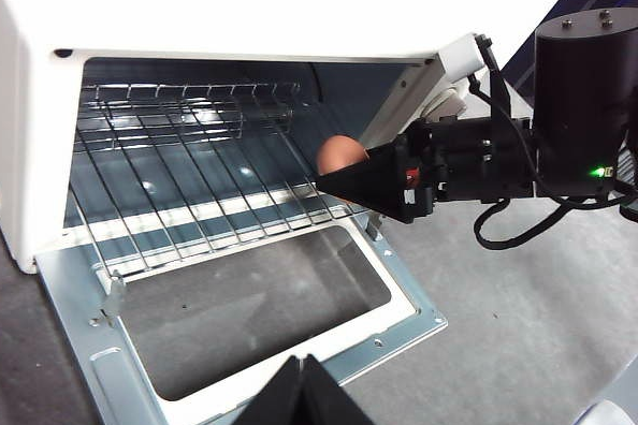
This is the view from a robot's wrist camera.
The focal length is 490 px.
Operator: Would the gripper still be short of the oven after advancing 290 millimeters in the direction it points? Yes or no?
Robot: No.
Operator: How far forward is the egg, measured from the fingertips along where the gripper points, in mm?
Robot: 295 millimeters.
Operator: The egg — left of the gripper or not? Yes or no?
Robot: No.
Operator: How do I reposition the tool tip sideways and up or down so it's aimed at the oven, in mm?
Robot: Left 136 millimeters, up 47 millimeters.
